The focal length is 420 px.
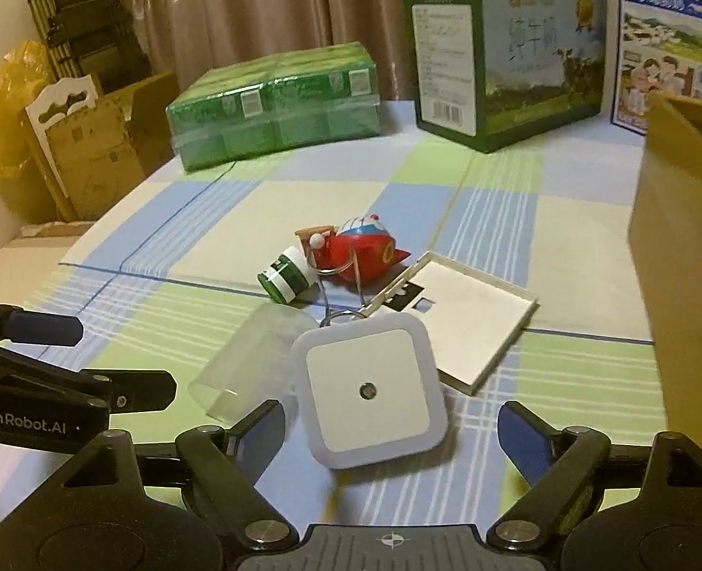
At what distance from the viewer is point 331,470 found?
19.5 centimetres

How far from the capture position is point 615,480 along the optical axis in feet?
0.25

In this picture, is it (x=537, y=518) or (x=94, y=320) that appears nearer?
(x=537, y=518)

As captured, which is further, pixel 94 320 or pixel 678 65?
pixel 678 65

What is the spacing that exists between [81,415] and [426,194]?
0.34 metres

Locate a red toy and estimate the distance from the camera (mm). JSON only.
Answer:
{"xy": [362, 247], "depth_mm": 273}

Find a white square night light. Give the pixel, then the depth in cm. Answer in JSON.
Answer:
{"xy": [367, 388], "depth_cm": 18.5}

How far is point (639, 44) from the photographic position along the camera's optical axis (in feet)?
1.28

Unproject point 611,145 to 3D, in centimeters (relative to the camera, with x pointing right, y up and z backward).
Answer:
(31.7, 17.9, -43.8)

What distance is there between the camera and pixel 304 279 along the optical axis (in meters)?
0.29

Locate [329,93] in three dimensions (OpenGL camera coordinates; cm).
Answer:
(-2.9, 22.8, -47.4)

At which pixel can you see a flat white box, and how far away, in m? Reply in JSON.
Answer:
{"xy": [463, 313], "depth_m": 0.263}

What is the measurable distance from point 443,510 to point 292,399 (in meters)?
0.10

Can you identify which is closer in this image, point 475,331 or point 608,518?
point 608,518

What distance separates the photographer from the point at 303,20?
52.41 inches

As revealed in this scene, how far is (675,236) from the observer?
186 millimetres

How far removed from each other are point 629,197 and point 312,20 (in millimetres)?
1370

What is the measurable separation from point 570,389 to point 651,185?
15.3 cm

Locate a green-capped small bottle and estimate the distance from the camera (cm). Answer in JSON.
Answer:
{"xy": [284, 282], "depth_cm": 28.5}

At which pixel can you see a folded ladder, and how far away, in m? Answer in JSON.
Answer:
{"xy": [77, 24], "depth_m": 1.250}

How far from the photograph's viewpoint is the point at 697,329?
15.0 centimetres

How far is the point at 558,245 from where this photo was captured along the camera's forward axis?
11.90 inches

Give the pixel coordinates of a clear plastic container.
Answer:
(252,361)
